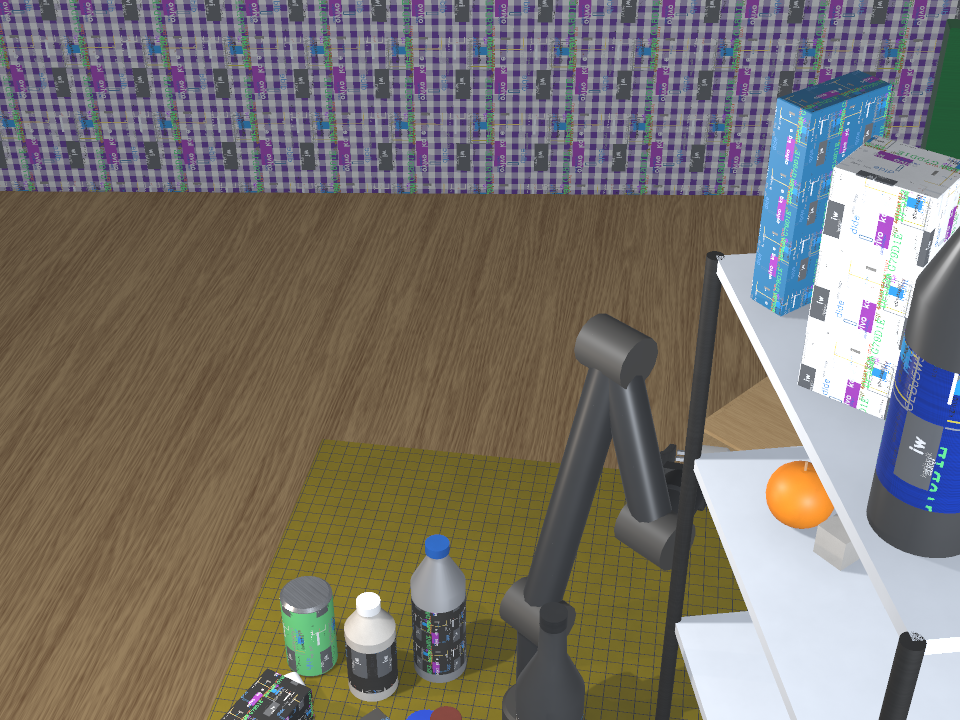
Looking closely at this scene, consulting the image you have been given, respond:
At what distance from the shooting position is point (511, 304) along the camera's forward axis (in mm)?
4072

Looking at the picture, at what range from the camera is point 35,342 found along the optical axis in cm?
390.8

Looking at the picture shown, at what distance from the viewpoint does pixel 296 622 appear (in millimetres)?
1694

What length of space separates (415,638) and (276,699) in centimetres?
19.5

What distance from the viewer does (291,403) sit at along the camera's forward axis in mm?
3670

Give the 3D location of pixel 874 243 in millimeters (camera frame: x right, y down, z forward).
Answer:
(281, -83, 970)

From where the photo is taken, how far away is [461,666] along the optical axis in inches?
68.86

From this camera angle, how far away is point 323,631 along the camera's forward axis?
5.619 feet

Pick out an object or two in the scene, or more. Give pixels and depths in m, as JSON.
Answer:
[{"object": "box", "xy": [804, 179], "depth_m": 1.079}, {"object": "bottle", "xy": [438, 614], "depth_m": 1.674}]

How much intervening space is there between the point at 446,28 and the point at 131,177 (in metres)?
1.203

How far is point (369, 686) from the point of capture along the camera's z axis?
5.590ft

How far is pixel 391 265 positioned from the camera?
13.962 ft

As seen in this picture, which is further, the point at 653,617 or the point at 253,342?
the point at 253,342

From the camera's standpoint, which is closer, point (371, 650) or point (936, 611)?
point (936, 611)

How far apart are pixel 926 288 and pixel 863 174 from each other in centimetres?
15.2

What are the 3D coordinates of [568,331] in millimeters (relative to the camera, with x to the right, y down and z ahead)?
(257, -83, 3953)

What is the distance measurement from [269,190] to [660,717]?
10.980ft

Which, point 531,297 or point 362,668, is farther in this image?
point 531,297
